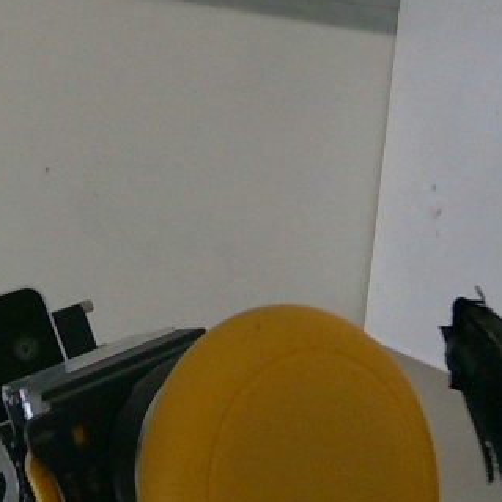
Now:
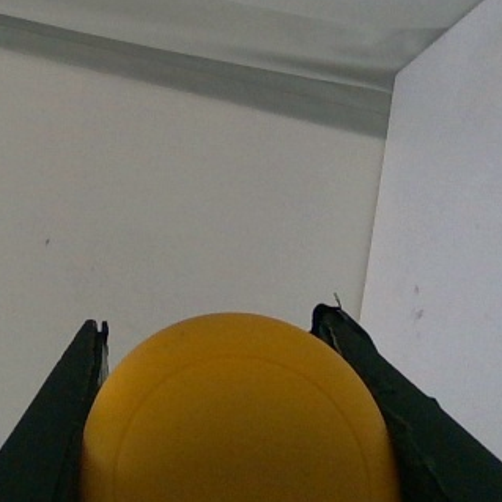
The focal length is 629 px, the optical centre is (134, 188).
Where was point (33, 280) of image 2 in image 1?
[37, 209]
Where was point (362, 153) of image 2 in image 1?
[371, 51]
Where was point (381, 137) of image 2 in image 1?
[391, 33]
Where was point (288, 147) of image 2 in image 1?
[293, 51]
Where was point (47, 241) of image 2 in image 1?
[48, 168]
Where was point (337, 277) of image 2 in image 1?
[351, 184]
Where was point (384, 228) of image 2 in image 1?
[398, 129]
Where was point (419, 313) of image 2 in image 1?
[437, 211]
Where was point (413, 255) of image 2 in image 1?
[429, 152]
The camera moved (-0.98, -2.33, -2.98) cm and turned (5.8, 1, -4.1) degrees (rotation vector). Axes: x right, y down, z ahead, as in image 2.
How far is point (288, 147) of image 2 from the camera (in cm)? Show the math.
Match in image 1: (293, 51)
Lens distortion: small
With the camera's turn undone = (293, 51) rotated by (-5.8, -1, 4.1) degrees = (286, 128)
Shift in y = 128 - 147 = -19 px
Pixels from centre = 128 - 188 = -60 px
Depth = (focal length · move down - pixels from centre · move ahead) / shift = (629 · (-2.33) - (-60) · (-2.98)) / (-19) = (-1465.57 - 178.8) / (-19) = -1644.37 / (-19) = 86.5 cm
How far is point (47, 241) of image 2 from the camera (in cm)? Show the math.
Match in image 1: (48, 168)
Lens distortion: small
With the camera's turn undone = (48, 168) rotated by (-5.8, -1, 4.1) degrees = (36, 225)
Shift in y = 225 - 241 = -16 px
Pixels from centre = 225 - 188 = 37 px
Depth = (focal length · move down - pixels from centre · move ahead) / shift = (629 · (-2.33) - 37 · (-2.98)) / (-16) = (-1465.57 - (-110.26)) / (-16) = -1355.31 / (-16) = 84.7 cm
